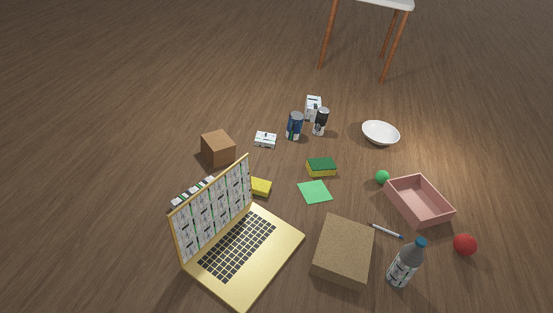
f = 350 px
Say whether the box near x=312, y=107 is located less than 90 centimeters from the camera that shot this.
No

Along the viewing direction, how far away is the sponge near x=260, y=187 (cm)? Reply in plain English.
Somewhere near 128 centimeters.

Let me check the distance from the bin near x=418, y=201 to the box near x=312, y=107. [cm] Reply in plain English.
Looks like 63 centimeters.

Give me the depth of the bin near x=418, y=201. [cm] Reply in plain English.
It's about 138 centimeters away.

Point x=313, y=160 from the sponge near x=260, y=187, distance (cm)? Reply in plain English.
That's roughly 27 centimeters.

Taking depth into account, what's the distance between point x=259, y=202 and point x=383, y=79 (cm)? Reply in plain English.
I get 124 centimeters.

How much distance separates the camera from point x=120, y=117 (cm)? Reply in plain English.
Maybe 153 centimeters.

